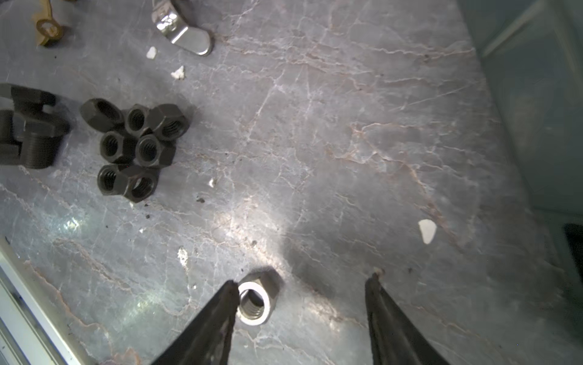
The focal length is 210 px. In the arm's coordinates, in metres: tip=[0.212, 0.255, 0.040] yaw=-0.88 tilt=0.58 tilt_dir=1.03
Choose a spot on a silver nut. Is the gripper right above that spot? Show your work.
Silver nut: at (258, 285)
Going straight down, the gripper lands at: (308, 270)
Gap right in the picture ≈ -0.027 m
Gap up in the picture ≈ -0.006 m
Picture right, in the arm's axes = (cos(yaw), sin(yaw)) = (cos(-0.88), sin(-0.88)) = (0.637, -0.771)
Picture up, in the arm's axes = (-sin(yaw), cos(yaw)) = (0.771, 0.637)
Move = gap right × picture right + gap up × picture up = -0.027 × (0.637, -0.771) + (-0.006) × (0.771, 0.637) = (-0.022, 0.017) m
Target = tip + move = (0.212, 0.255) + (-0.022, 0.017) = (0.190, 0.272) m
Length of the move = √((-0.022)² + 0.017²) = 0.028 m
Lined up (within 0.02 m)? 0.028 ≥ 0.02, so no
